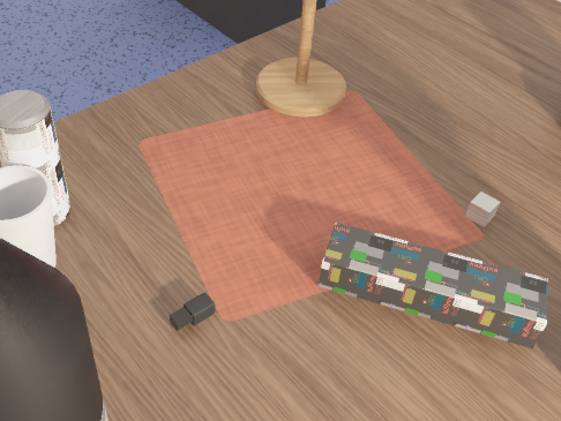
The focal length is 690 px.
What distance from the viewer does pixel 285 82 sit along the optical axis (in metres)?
0.818

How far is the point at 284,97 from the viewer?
79.7 cm

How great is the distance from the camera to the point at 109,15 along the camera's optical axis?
7.165 ft

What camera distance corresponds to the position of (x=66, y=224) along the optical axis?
25.89 inches

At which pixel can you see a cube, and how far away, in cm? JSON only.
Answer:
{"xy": [483, 209], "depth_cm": 68.3}

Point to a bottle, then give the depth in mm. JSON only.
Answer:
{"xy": [0, 374], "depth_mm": 272}

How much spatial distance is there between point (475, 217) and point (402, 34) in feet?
1.122

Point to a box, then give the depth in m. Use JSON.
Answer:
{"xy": [436, 285], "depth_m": 0.592}

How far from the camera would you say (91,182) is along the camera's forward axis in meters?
0.699

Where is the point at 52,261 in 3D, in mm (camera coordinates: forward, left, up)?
(608, 205, -46)

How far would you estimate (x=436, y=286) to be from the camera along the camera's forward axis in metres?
0.591

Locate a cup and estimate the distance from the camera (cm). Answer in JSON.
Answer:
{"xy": [15, 201], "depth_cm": 59.6}

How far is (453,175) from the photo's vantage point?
0.744 metres

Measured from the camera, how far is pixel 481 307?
1.912 ft

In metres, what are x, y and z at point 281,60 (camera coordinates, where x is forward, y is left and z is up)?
(0.849, -0.001, 0.185)
